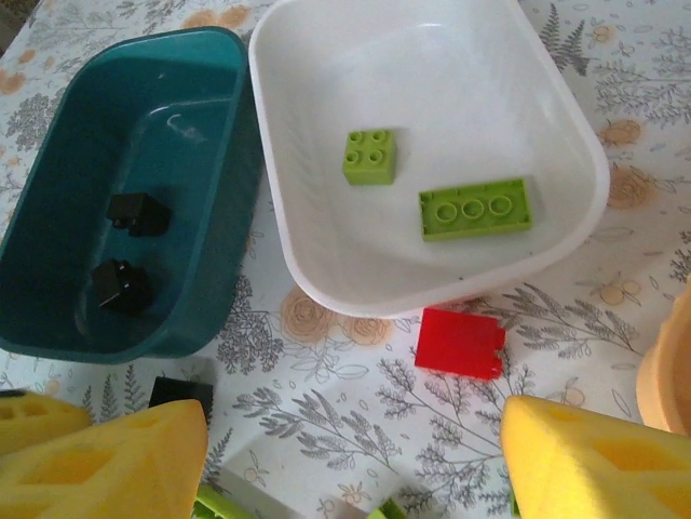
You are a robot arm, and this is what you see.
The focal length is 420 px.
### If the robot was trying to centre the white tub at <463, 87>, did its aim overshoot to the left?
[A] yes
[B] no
[A] yes

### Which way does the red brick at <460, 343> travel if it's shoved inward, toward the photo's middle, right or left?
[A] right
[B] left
[B] left

